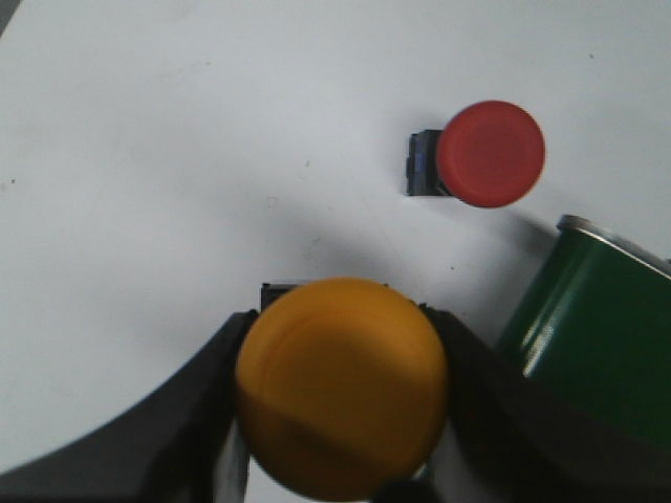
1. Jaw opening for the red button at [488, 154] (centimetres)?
4 centimetres
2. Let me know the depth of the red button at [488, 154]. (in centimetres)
18 centimetres
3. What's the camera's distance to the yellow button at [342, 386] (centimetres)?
9 centimetres
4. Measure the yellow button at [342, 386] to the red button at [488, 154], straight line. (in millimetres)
114 millimetres
